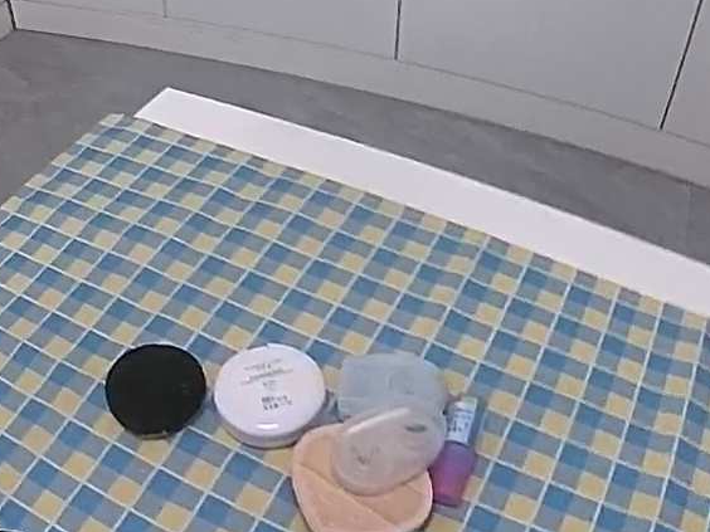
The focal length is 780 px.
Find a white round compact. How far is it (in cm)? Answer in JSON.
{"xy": [270, 394], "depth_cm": 38.4}
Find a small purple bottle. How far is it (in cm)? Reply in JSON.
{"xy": [451, 468], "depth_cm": 36.2}
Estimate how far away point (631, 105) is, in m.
1.20
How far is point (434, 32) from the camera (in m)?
1.23
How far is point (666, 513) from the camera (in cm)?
36.4
